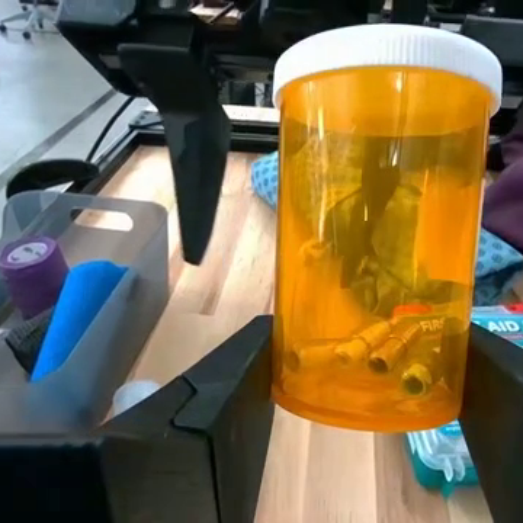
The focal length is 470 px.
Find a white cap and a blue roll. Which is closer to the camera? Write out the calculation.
White cap: pixel (375, 44), depth ≈ 7.9 cm
Blue roll: pixel (93, 278), depth ≈ 32.6 cm
Comparison: 7.9 < 32.6
Closer to the camera: white cap
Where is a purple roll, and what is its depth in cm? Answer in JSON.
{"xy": [32, 262], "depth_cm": 36.5}
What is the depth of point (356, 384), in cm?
8.4
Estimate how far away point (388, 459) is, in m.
0.311
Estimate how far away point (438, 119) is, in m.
0.082
